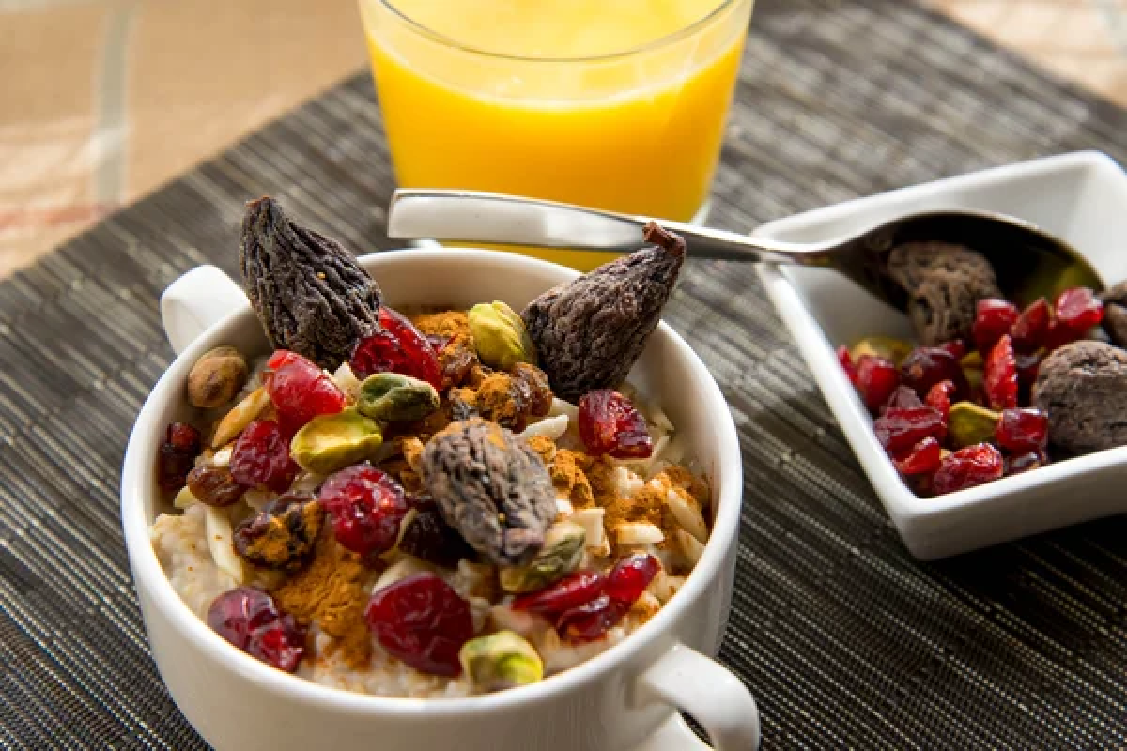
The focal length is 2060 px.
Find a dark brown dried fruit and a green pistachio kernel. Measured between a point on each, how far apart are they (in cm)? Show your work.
Dark brown dried fruit: pixel (603, 316), depth ≈ 38.0 cm
Green pistachio kernel: pixel (335, 442), depth ≈ 35.9 cm
Difference in the image plane ≈ 5.2 cm
Depth difference = 38.0 − 35.9 = 2.1 cm
Total distance = √(difference in the image plane² + depth difference²) = √(5.2² + 2.1²) = 5.6 cm
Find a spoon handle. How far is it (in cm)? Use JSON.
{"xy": [560, 226], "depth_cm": 44.7}
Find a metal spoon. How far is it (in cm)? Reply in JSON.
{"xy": [844, 256], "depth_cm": 47.3}
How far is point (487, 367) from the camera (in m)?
0.385
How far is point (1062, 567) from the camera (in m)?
0.442
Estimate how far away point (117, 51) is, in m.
0.593
